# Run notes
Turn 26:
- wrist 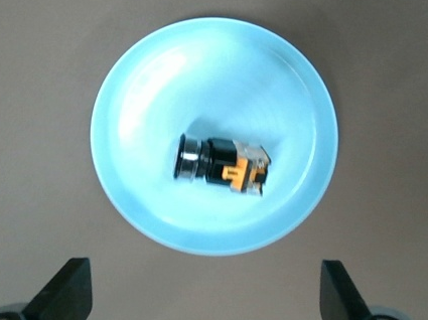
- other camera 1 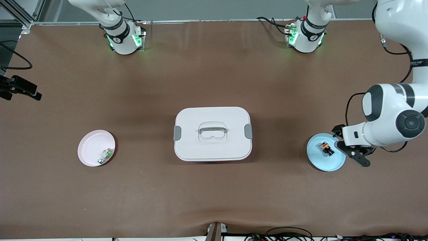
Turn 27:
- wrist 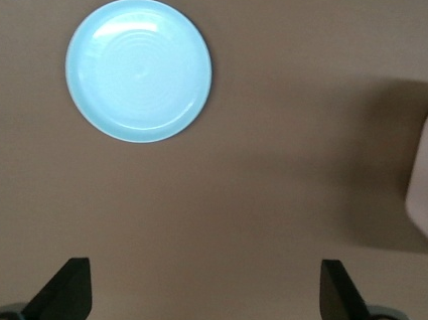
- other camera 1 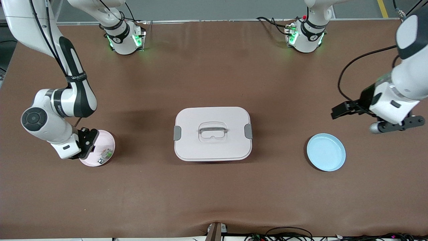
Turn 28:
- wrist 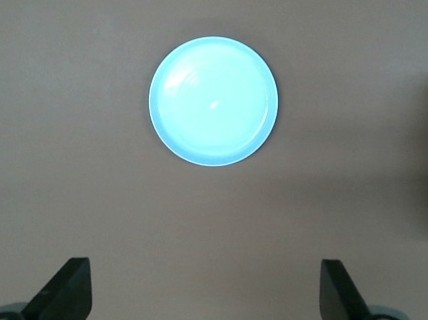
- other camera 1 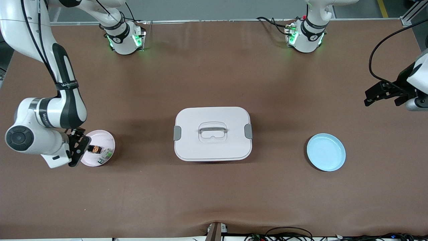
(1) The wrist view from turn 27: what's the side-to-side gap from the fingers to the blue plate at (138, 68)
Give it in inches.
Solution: left 4.4 inches
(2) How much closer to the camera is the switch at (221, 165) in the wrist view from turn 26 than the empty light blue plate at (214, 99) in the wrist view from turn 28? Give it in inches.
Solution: 11.7 inches
